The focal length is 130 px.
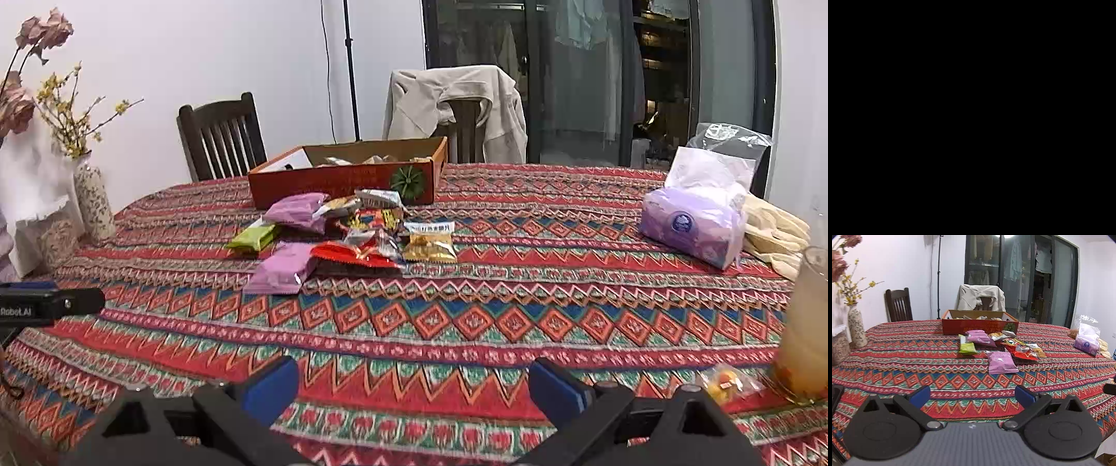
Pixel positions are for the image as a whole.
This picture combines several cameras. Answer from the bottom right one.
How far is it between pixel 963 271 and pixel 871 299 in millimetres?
1534

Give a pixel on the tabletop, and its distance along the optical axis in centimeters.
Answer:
[903,359], 36.2 centimeters

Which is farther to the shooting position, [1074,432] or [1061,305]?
[1061,305]

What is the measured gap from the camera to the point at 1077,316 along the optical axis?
2.097 metres

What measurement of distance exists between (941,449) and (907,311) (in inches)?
51.10

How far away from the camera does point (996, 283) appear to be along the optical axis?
6.617 ft

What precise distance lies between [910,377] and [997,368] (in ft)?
0.711

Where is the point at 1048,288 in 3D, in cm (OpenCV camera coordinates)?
(212.2, -181.8, 296.2)

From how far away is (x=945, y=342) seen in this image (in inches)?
19.03

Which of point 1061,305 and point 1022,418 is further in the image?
point 1061,305

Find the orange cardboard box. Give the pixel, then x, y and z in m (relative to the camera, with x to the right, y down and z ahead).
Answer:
(979, 325), at (0.026, -0.114, 0.536)

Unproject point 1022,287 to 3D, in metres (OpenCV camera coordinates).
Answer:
(0.914, -1.209, 2.079)

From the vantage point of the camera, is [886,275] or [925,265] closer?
[886,275]

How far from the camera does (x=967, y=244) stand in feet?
5.030

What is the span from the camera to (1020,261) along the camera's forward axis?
6.084 ft

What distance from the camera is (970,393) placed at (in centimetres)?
26.3

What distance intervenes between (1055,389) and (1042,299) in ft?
12.907

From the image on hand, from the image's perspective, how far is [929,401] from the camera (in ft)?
0.774

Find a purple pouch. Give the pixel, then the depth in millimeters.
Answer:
[1001, 363], 335 millimeters

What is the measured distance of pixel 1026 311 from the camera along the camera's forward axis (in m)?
2.192
